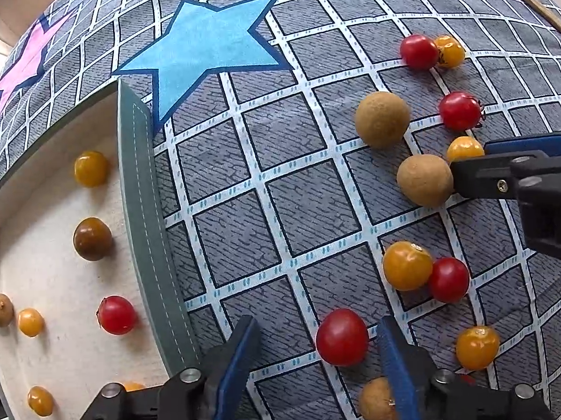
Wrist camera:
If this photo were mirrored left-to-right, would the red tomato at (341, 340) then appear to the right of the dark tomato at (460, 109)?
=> yes
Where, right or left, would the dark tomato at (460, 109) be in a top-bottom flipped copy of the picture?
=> right
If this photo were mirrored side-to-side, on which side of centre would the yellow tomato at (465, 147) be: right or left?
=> left
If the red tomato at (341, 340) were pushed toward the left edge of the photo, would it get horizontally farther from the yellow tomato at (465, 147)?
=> yes
